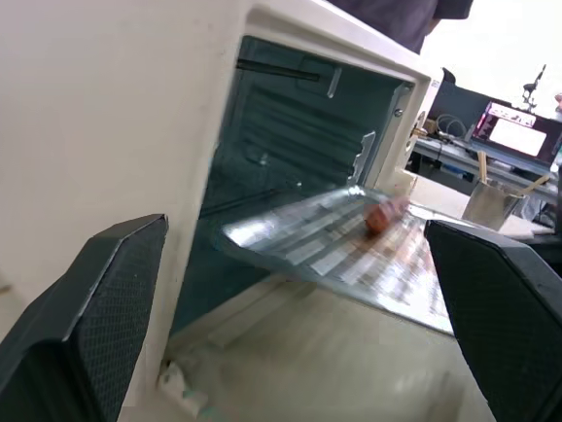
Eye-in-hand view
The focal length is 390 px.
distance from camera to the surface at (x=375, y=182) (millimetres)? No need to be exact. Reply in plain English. That's 437 millimetres.
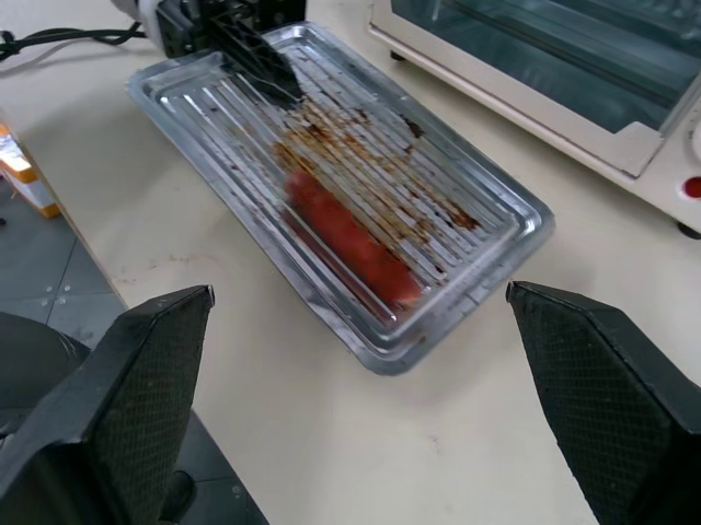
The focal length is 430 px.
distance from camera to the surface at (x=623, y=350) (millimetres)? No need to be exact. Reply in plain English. That's 66 millimetres.
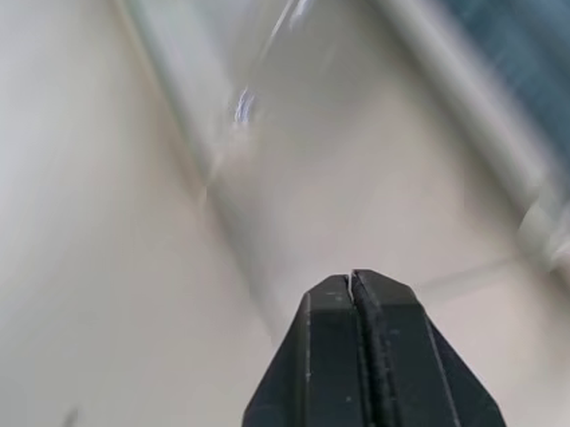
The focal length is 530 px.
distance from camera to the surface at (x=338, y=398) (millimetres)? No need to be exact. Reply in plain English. That's 62 millimetres.
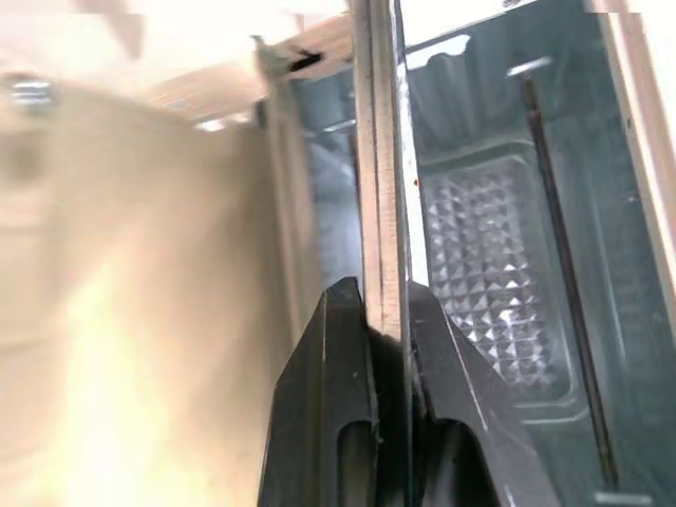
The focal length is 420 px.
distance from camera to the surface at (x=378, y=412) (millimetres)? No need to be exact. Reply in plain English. That's 64 millimetres.
